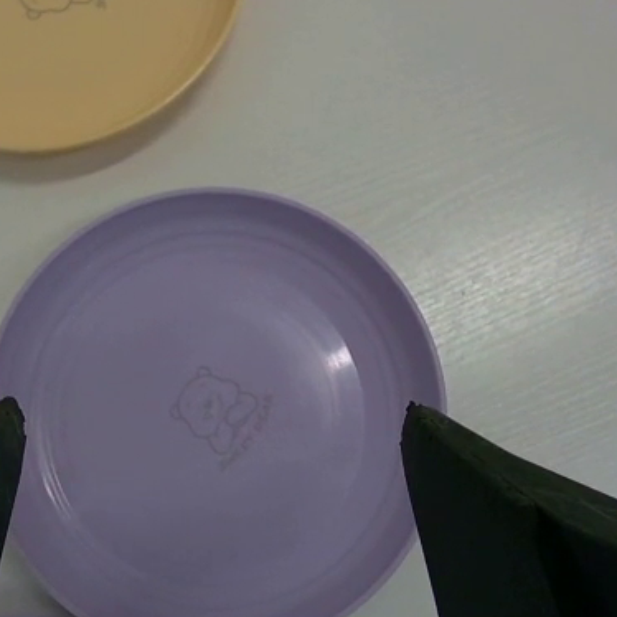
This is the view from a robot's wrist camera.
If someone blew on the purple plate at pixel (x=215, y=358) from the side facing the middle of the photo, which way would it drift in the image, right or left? Left
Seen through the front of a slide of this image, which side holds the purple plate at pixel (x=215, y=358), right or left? Left
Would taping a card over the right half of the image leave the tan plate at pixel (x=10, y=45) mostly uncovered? Yes
